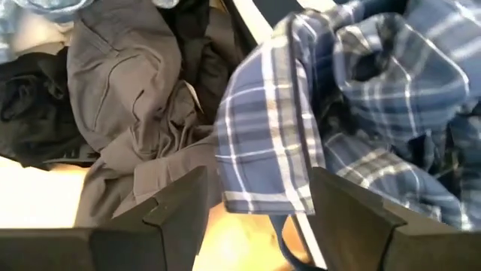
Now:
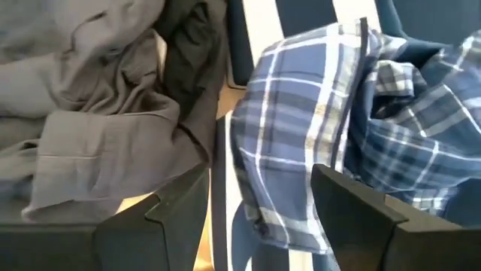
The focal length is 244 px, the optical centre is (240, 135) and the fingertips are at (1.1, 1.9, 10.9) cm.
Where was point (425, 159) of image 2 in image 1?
[402, 104]
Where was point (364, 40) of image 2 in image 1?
[289, 36]
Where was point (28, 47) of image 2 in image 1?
[118, 127]
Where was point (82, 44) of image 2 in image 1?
[139, 115]
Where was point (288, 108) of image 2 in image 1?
[244, 114]
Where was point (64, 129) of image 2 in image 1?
[144, 175]
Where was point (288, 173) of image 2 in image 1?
[261, 161]
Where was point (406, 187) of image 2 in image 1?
[410, 134]
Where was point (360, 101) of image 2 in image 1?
[331, 74]
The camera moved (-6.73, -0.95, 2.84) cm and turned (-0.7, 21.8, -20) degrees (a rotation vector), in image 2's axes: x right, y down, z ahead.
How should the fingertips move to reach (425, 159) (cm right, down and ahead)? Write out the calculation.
Same point in image 1: (402, 104)
Lens distortion: small
With the camera's turn undone = (402, 104) rotated by (0.7, -21.8, 20) degrees = (293, 140)
Disparity in x = 293 - 425 = -132 px
Pixels from centre = 293 - 240 = 53 px
Depth = (focal length * move right - pixels from centre * move ahead) / disparity = (244 * (-6.73) - 53 * 2.84) / (-132) = (-1642.12 - 150.52) / (-132) = -1792.64 / (-132) = 13.6 cm
Right of the camera ≈ 10.5 cm
Down from the camera ≈ 1.3 cm
From the fingertips = (right, down, depth) - fingertips = (10.5, 1.3, 13.6) - (1.1, 1.9, 10.9) = (9.4, -0.6, 2.7) cm
If I closed now, would that point be between the fingertips? no
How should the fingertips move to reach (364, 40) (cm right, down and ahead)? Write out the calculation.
Same point in image 1: (289, 36)
Lens distortion: small
With the camera's turn undone = (289, 36) rotated by (0.7, -21.8, 20) degrees = (228, 42)
Disparity in x = 228 - 364 = -136 px
Pixels from centre = 228 - 240 = -12 px
Depth = (focal length * move right - pixels from centre * move ahead) / disparity = (244 * (-6.73) - (-12) * 2.84) / (-136) = (-1642.12 - (-34.08)) / (-136) = -1608.04 / (-136) = 11.8 cm
Right of the camera = (x - centre x) * depth / focal length = (364 - 240) * 11.8 / 244 = 6.0 cm
Down from the camera = (y - centre y) * depth / focal length = (40 - 135) * 11.8 / 244 = -4.6 cm
From the fingertips = (right, down, depth) - fingertips = (6.0, -4.6, 11.8) - (1.1, 1.9, 10.9) = (4.9, -6.5, 0.9) cm
If I closed now, would that point be between the fingertips? no
